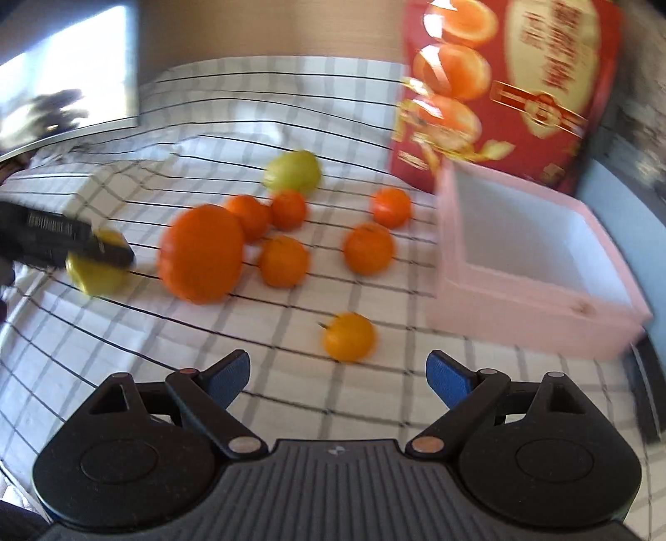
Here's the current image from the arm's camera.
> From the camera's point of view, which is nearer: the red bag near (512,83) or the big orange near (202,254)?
the big orange
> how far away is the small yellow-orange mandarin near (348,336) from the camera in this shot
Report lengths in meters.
about 0.196 m
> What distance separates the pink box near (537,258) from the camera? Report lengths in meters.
about 0.305 m
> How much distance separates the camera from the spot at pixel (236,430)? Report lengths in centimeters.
about 6.1 cm
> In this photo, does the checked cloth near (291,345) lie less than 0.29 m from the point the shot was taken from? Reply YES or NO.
YES
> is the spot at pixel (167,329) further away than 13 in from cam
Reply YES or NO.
NO
